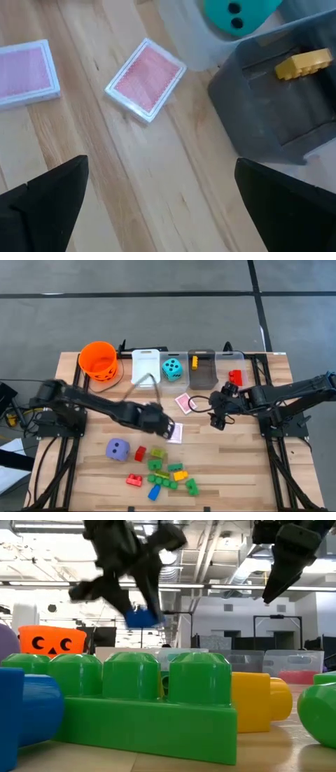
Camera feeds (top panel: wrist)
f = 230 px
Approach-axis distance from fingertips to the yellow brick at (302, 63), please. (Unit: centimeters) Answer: 21.6 centimetres
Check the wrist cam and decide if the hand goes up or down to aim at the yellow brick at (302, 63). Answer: Up
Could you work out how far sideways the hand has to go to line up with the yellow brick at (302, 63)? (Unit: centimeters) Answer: 20.5 centimetres to the right
